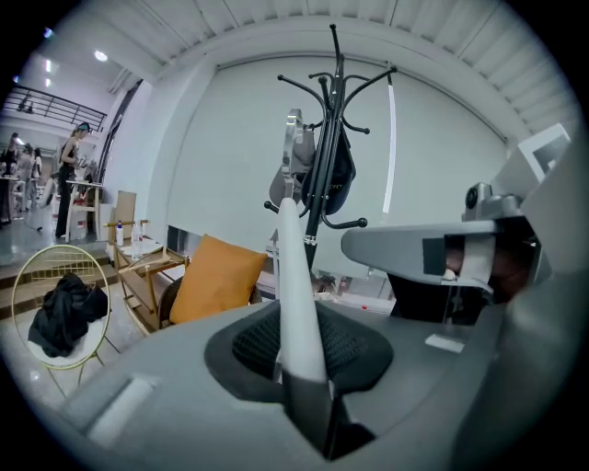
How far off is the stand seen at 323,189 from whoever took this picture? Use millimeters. About 360 mm.
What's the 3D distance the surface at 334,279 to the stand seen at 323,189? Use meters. Roughly 1.110 m.
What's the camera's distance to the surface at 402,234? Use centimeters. Roughly 6.8 cm.
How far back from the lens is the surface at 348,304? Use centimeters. 109.0 cm or so.
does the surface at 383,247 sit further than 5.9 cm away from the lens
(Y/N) Y
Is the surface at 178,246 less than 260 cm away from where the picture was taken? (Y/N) Y
